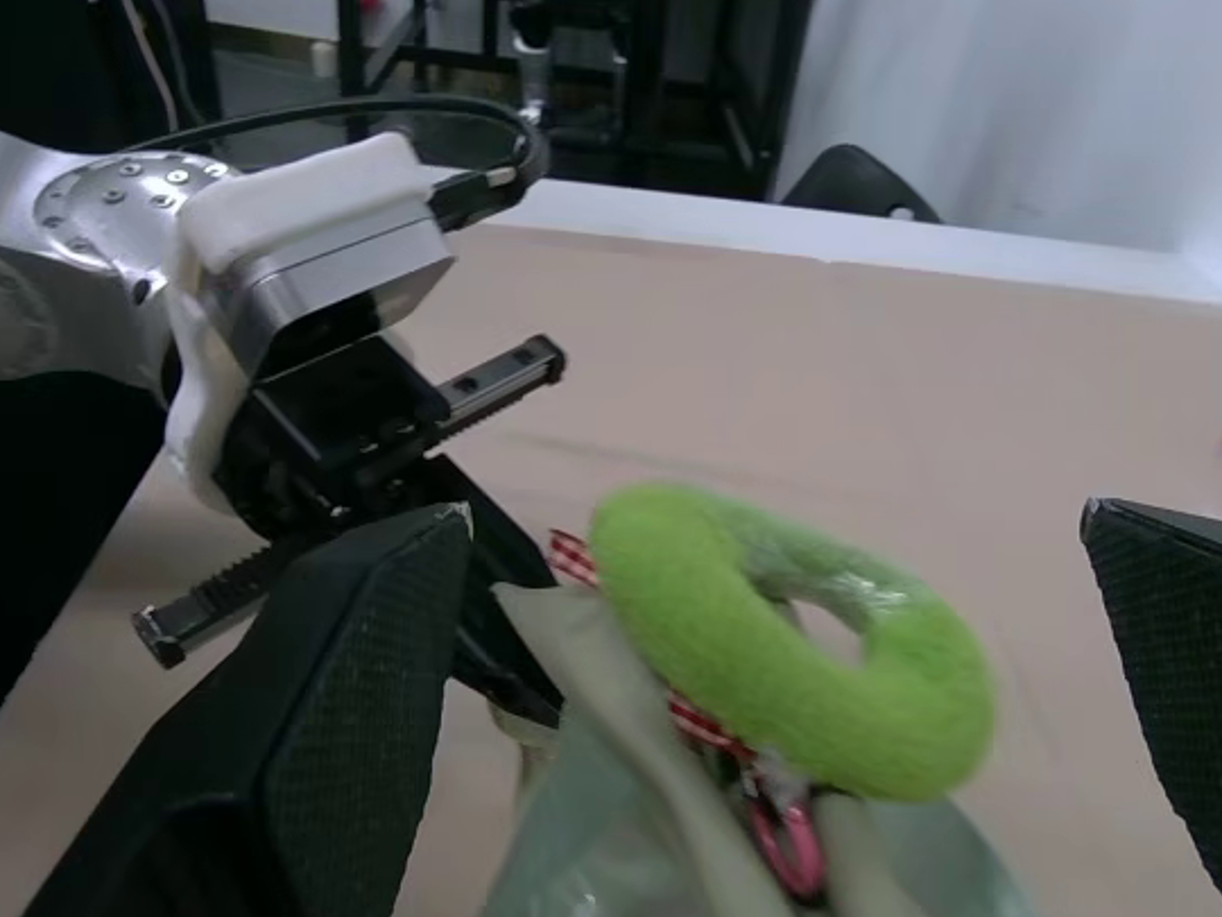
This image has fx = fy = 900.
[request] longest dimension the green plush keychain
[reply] 75 millimetres
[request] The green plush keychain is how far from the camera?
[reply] 153 millimetres
